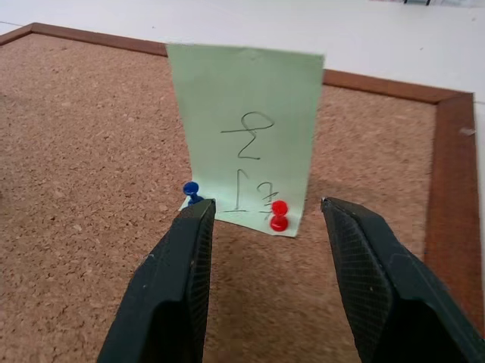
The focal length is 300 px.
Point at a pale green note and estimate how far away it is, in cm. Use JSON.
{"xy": [248, 101], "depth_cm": 10.2}
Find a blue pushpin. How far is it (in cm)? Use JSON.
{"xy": [191, 188], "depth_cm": 11.9}
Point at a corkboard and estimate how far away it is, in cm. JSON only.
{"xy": [95, 166], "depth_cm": 14.8}
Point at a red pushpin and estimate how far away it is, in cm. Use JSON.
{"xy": [278, 223], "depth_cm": 11.7}
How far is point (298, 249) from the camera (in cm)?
11.1
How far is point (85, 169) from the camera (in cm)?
14.6
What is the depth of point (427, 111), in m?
0.17
